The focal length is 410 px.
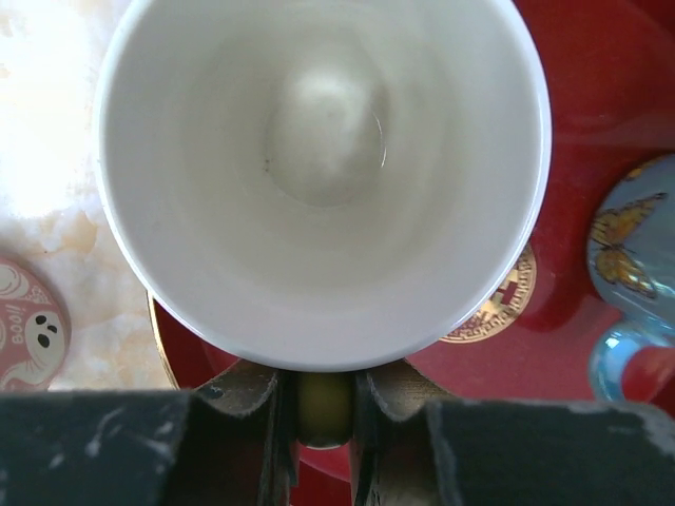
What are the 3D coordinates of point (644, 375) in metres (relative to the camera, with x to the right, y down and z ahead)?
(0.177, 0.069, 0.235)

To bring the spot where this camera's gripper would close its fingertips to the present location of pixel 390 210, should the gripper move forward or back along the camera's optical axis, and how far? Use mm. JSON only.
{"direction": "back", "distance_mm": 20}

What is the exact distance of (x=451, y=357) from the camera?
0.223 m

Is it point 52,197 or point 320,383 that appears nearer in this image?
point 320,383

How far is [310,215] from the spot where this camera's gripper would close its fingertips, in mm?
36

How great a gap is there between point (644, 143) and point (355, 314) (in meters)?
0.186

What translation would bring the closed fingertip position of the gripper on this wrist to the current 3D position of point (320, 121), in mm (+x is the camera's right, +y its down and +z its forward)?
(-3, -70, 5)

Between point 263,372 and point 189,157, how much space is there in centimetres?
5.4

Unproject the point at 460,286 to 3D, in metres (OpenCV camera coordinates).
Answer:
(0.026, 0.006, 0.086)

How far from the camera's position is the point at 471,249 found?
89 millimetres

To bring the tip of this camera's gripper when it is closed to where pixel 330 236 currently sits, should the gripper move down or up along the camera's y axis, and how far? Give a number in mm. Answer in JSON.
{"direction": "up", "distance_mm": 27}

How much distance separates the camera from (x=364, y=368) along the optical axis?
0.087 meters

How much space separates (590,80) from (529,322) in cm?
12.0

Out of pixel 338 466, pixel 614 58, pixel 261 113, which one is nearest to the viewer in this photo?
pixel 338 466

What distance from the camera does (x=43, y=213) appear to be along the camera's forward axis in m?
0.192

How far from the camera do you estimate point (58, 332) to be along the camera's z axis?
196 mm

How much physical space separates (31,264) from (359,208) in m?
0.166

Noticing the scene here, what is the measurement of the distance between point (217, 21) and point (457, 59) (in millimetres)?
52

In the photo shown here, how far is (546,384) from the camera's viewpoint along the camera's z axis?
0.761 ft

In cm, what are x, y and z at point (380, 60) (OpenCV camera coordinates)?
(1.3, -5.8, 12.2)

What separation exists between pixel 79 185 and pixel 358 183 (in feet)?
0.428

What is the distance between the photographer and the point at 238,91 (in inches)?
4.56

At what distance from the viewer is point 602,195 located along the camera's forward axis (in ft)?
0.660

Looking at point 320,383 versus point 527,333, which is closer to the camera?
point 320,383

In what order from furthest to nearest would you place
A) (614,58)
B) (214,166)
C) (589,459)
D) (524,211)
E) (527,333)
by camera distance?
(527,333) > (614,58) > (214,166) > (524,211) > (589,459)

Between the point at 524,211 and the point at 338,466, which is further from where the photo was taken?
the point at 524,211

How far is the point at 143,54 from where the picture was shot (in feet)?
0.246
